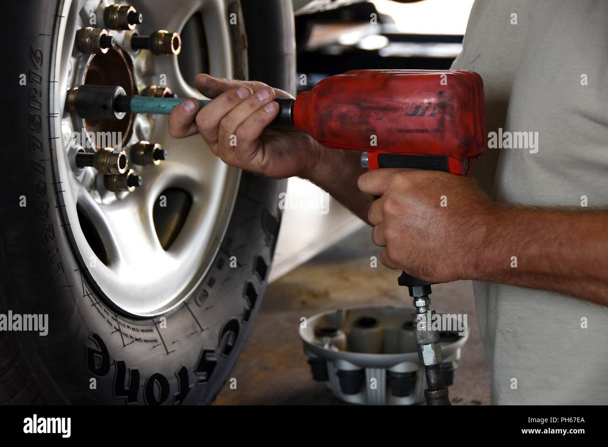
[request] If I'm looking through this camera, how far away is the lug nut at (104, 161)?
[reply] Approx. 106.6cm.
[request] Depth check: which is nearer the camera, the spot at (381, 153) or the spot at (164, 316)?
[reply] The spot at (381, 153).
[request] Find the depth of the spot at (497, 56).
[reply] Approx. 106.1cm.
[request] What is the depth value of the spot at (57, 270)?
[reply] Approx. 96.6cm.
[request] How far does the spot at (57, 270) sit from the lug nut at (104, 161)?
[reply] Approx. 15.0cm.
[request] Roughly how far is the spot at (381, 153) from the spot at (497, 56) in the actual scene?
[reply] Approx. 18.0cm.
